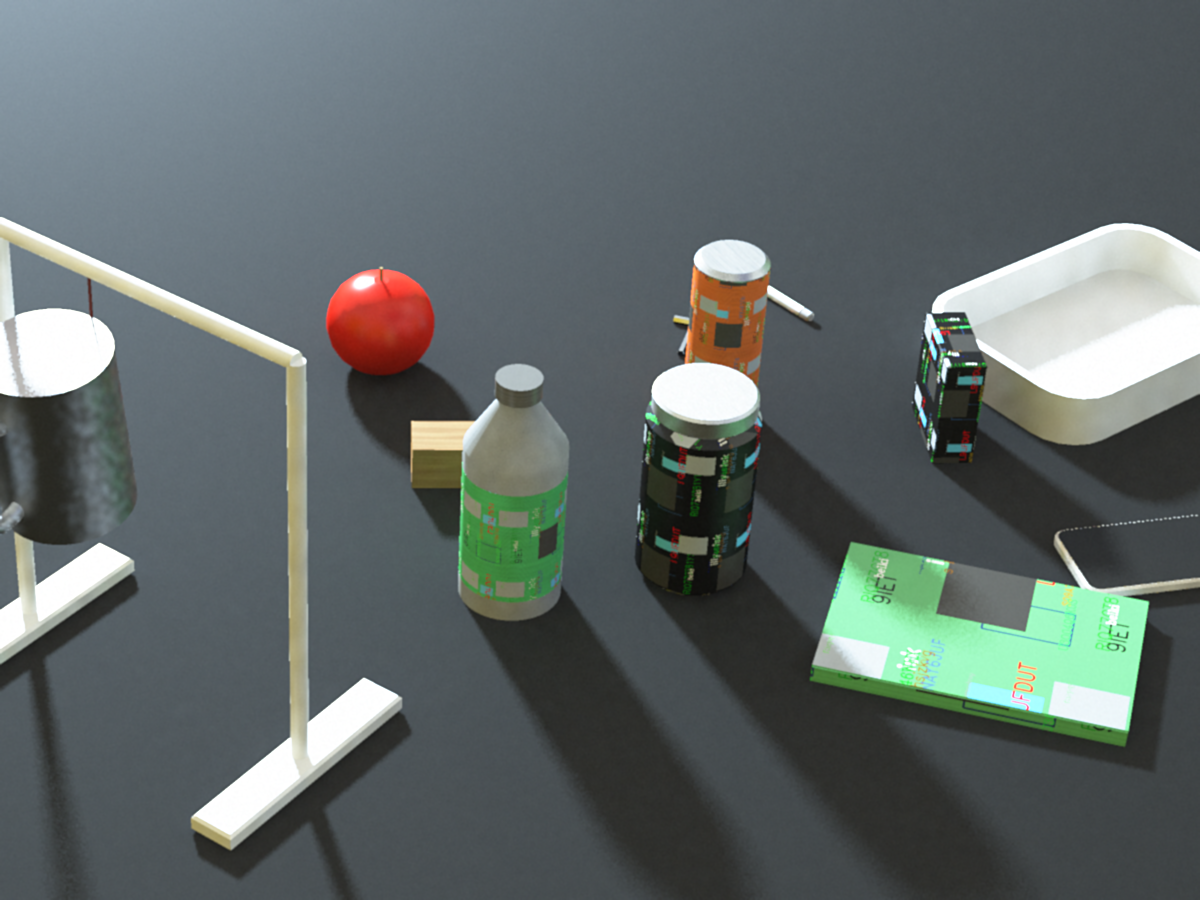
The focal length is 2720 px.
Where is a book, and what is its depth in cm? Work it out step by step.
Position in the image: (983, 643)
Edges: (829, 611), (1136, 674)
Apparent span = √((1136 - 829)² + (674 - 611)²) = 313 px
Real span ≈ 19.9 cm
Distance from the camera = focal length × real span / apparent span = 2720 × 19.9 / 313 = 172.9 cm
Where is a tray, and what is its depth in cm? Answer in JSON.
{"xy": [1088, 332], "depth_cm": 207.9}
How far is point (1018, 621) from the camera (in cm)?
176.7
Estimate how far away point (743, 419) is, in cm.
171.5
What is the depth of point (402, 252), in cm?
212.5
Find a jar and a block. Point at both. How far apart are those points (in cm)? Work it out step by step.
Jar: pixel (698, 479), depth ≈ 172.8 cm
Block: pixel (437, 453), depth ≈ 185.5 cm
Offset in the image plane ≈ 17.4 cm
Depth offset = 185.5 - 172.8 = 12.7 cm
Straight-line distance = √(offset in the image plane² + depth offset²) = √(17.4² + 12.7²) = 21.5 cm
